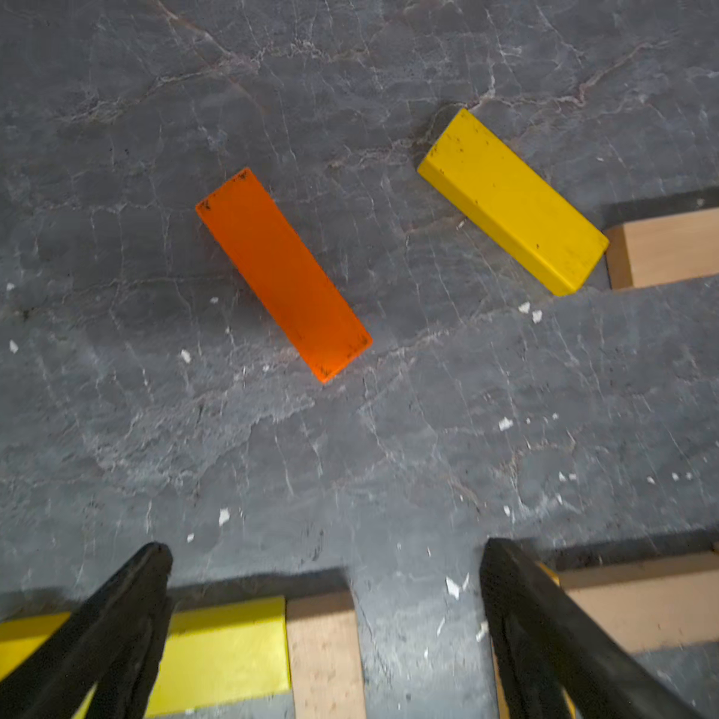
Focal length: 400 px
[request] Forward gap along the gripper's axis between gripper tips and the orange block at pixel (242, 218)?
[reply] About 10.9 cm.
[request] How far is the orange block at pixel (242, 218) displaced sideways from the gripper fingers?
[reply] Estimate: 3.5 cm left.
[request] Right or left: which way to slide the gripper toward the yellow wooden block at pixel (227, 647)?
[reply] Should be left.
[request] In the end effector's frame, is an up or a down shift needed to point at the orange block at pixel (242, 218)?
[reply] You'd move up.
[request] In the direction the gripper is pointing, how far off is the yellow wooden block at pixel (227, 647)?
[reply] About 3.0 cm.
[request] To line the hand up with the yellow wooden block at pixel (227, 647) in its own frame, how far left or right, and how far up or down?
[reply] Shift 4.0 cm left and 8.6 cm down.
